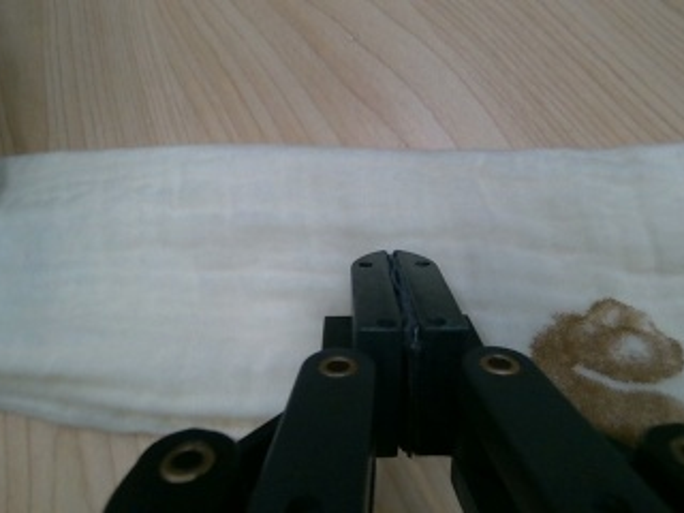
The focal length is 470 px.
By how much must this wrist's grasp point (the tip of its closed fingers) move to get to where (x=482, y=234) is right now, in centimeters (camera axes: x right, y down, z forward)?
(2.6, -1.2, 1.1)

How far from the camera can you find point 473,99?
0.143 m

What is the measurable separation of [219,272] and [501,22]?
0.125m

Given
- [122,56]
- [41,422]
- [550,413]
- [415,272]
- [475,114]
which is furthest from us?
[122,56]

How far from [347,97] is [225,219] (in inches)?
2.18

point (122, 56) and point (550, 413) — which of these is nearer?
point (550, 413)

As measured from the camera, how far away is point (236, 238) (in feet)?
0.424

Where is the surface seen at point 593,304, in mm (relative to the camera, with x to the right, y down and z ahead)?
(61, 12, 112)

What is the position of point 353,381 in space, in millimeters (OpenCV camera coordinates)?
(2, 18, 66)

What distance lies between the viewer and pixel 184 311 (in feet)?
0.398

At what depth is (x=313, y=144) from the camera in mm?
141

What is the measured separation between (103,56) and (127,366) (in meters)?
0.116

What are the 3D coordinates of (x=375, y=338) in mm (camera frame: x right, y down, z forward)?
(5, 13, 75)

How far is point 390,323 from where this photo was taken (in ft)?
0.252

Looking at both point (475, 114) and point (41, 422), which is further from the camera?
point (475, 114)

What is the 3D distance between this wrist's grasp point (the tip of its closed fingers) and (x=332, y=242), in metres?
0.022

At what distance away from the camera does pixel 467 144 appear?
0.445 ft

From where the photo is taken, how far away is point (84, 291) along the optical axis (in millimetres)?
126

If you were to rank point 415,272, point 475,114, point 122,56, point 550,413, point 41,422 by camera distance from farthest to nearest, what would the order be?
point 122,56 → point 475,114 → point 41,422 → point 415,272 → point 550,413

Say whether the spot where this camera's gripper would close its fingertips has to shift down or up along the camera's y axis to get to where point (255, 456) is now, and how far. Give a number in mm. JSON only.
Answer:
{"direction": "down", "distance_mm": 20}

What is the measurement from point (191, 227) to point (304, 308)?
42mm

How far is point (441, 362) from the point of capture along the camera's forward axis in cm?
7.4

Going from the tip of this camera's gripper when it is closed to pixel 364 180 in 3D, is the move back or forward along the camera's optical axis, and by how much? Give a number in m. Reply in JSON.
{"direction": "forward", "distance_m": 0.021}

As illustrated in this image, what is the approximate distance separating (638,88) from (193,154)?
0.450 feet

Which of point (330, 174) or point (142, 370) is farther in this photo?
point (330, 174)

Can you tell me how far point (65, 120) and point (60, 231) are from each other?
0.145 ft

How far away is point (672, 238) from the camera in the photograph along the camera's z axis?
11.7cm
